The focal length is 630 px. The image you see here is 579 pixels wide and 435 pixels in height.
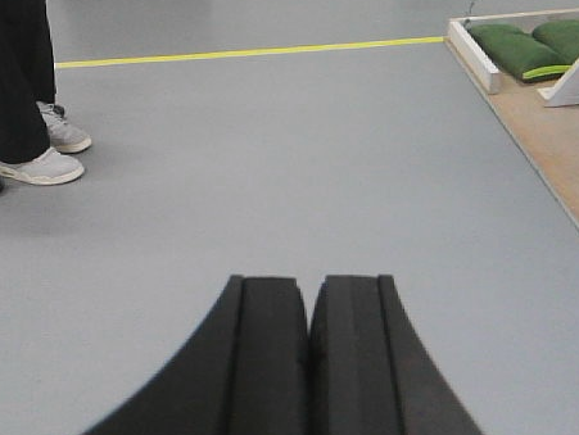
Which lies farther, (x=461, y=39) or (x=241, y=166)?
(x=461, y=39)

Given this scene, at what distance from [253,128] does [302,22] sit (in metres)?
0.993

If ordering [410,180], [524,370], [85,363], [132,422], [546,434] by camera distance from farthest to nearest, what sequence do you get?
[410,180] → [85,363] → [524,370] → [546,434] → [132,422]

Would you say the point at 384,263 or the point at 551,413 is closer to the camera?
the point at 551,413

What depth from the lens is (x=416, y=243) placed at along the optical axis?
152.2 cm

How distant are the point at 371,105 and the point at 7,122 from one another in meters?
1.103

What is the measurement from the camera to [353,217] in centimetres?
162.0

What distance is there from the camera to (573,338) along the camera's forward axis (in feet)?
4.121

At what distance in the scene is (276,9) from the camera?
2958mm

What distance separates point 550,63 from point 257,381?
2.261 metres

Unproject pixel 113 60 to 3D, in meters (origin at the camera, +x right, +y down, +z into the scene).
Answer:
(-0.718, -0.640, 2.580)

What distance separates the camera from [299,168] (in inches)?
71.84

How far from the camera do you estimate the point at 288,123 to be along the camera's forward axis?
2038 mm

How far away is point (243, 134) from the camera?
2.012m

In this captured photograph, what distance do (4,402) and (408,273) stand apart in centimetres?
84.8

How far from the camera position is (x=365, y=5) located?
2.928 m

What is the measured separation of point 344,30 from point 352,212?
4.354 feet

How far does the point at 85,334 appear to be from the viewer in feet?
4.482

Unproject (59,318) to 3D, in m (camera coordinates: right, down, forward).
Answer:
(-0.491, 0.214, 1.412)

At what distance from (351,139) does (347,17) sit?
3.636 feet

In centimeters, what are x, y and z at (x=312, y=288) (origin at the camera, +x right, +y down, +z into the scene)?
(5.1, 15.3, 140.4)

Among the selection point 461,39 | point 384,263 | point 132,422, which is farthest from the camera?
point 461,39

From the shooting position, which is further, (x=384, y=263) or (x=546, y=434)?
(x=384, y=263)
